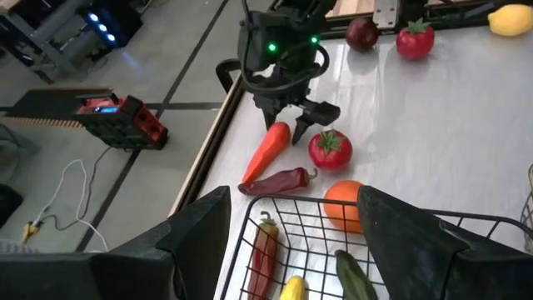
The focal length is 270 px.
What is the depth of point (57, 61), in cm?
271.7
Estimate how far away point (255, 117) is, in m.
0.594
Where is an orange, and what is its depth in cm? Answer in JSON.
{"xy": [343, 191], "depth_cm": 36.7}
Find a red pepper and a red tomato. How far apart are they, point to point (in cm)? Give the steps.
Red pepper: at (265, 246), depth ≈ 38.9 cm
Red tomato: at (330, 145), depth ≈ 42.3 cm
Offset in the image plane ≈ 17.8 cm
Depth offset = 42.3 - 38.9 = 3.4 cm
Straight-line distance = √(offset in the image plane² + depth offset²) = √(17.8² + 3.4²) = 18.1 cm
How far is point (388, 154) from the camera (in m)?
0.450
